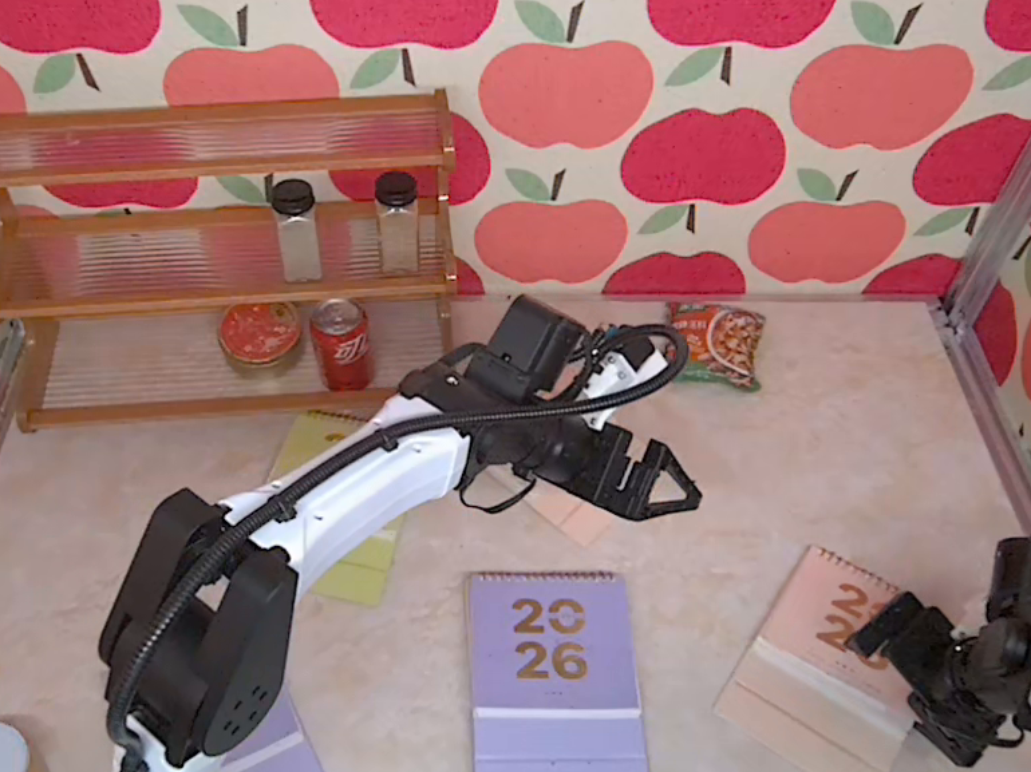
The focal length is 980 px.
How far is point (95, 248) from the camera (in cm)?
116.9
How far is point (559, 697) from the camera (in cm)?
88.2
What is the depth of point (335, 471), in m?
0.595
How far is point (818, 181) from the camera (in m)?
1.142
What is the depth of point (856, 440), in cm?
109.7
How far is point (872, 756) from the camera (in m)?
0.867
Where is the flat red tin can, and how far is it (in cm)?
(259, 337), 112.8 cm
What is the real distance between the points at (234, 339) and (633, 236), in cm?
49.5
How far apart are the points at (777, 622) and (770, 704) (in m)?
0.077
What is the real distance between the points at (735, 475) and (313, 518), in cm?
64.5
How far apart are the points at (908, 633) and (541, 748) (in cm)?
32.4
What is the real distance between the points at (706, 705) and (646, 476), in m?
0.274
